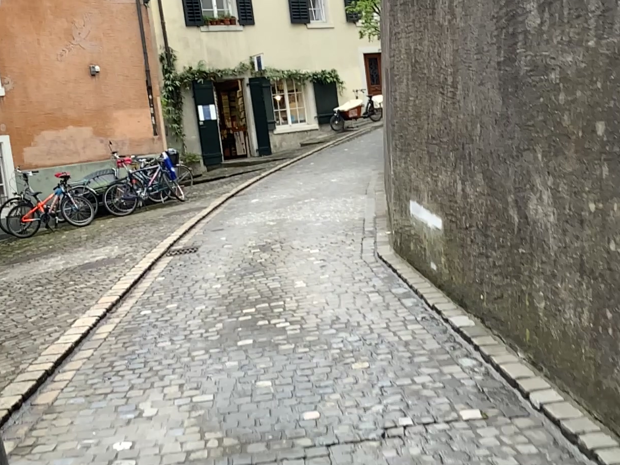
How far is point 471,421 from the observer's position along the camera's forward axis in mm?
3716

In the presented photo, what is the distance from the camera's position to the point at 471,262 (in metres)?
4.97

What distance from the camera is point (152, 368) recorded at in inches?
192

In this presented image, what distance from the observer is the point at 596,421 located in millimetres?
3394

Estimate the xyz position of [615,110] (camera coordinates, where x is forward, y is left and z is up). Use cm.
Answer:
(311, -117, 47)

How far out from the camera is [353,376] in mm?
4490

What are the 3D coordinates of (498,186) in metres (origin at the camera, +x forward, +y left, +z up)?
(4.45, -1.03, 0.25)

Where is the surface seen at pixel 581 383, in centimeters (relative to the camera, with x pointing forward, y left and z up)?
(354, -116, -65)

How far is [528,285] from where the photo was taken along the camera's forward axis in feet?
13.4

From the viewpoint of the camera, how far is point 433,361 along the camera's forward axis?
15.0ft

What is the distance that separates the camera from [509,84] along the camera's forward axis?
13.8ft

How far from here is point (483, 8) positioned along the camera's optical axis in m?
4.51
